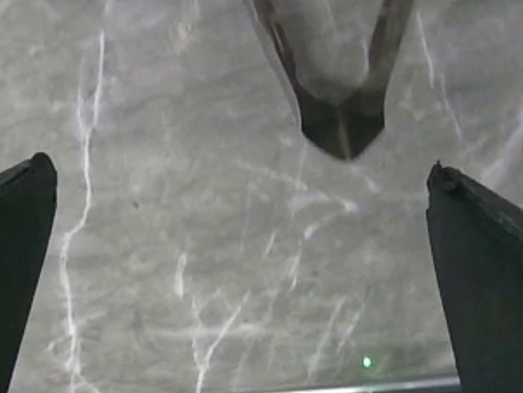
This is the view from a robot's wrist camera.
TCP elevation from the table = 5.5 cm
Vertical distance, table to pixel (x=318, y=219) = 0.0 cm
